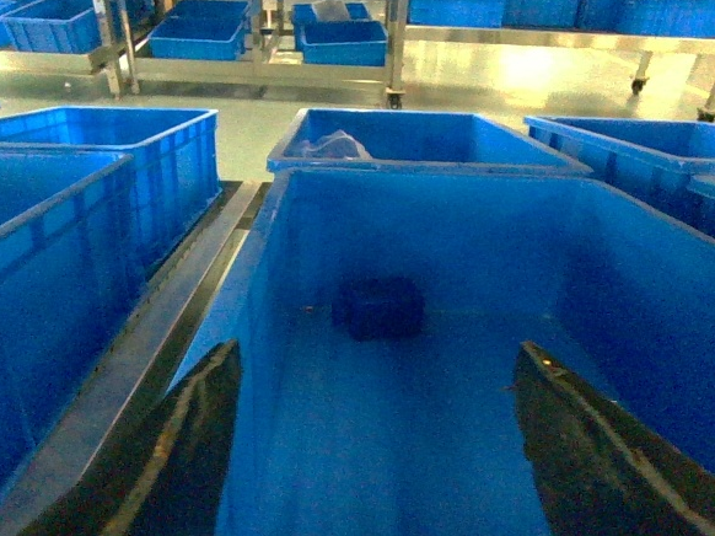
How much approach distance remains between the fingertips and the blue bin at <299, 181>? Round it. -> 15 inches
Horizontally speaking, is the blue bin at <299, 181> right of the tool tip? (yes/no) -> no
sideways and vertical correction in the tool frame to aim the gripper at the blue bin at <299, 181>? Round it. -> left: 2 inches, down: 5 inches
